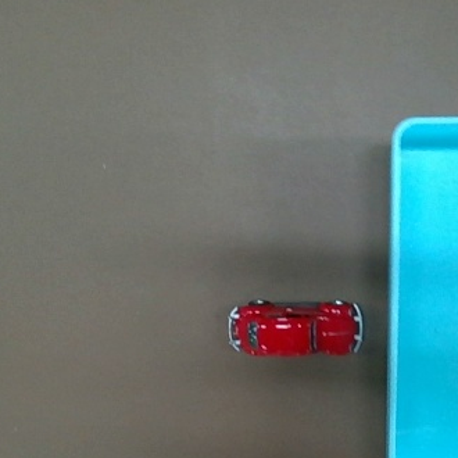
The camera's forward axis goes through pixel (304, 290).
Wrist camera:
Q: Locate the red beetle toy in 3D relative to the camera. Output x, y, z in centimetres, where the axes are x right, y down, z forward.
A: (-0.8, 3.3, 44.3)
